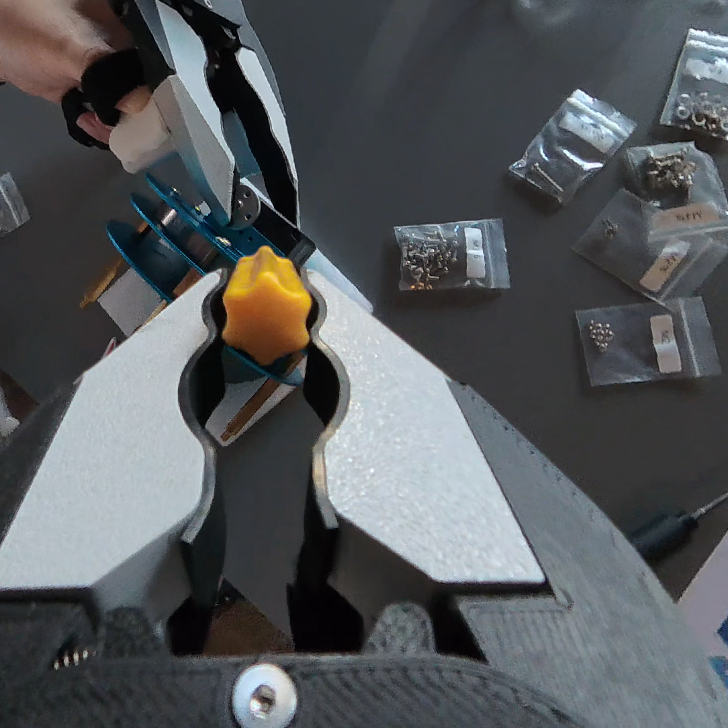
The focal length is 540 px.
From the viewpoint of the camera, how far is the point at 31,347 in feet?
1.017

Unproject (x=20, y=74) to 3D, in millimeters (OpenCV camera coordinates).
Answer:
(-185, -157, 255)

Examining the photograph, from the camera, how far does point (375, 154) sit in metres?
0.325

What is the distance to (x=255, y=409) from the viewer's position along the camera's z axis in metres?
0.303

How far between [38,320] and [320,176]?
19.8 cm

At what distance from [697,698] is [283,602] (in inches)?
10.72

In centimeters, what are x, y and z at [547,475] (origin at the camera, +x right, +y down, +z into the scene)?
(2.5, 1.5, 8.5)

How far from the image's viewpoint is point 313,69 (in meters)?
0.328

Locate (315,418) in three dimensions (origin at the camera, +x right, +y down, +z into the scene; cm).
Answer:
(-3.0, 3.0, 31.3)

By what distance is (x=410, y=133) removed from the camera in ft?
1.070

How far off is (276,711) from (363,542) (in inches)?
0.88

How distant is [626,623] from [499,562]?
1.4cm

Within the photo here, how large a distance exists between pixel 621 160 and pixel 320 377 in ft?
0.960

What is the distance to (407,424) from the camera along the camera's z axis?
9.0 cm

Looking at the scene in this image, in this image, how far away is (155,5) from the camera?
0.212m

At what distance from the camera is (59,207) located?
31.7 cm

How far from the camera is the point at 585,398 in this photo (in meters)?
0.316
